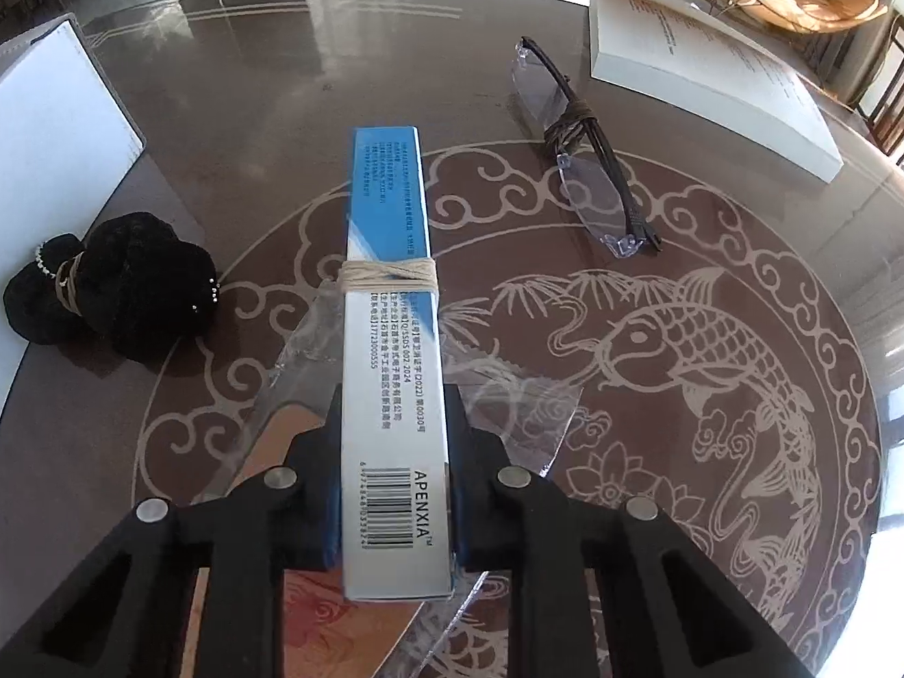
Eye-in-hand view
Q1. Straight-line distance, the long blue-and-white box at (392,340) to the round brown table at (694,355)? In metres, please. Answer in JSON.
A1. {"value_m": 0.129}

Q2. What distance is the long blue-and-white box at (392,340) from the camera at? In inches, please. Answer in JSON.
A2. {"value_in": 4.1}

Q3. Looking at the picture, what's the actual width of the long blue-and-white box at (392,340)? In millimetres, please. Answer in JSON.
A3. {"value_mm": 24}

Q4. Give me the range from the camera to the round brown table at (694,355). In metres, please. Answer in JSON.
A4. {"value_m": 0.139}

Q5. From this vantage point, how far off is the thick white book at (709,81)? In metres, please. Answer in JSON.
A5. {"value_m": 0.186}

